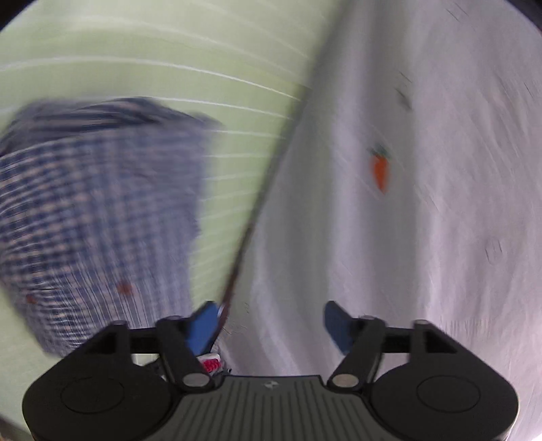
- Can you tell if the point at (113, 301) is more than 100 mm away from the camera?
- yes
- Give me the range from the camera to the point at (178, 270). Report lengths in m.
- about 0.344 m
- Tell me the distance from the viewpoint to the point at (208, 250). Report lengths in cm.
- about 47.0 cm
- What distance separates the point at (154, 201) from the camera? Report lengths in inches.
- about 10.2 in
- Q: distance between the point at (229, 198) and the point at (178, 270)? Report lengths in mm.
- about 152 mm
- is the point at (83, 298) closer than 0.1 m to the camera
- no
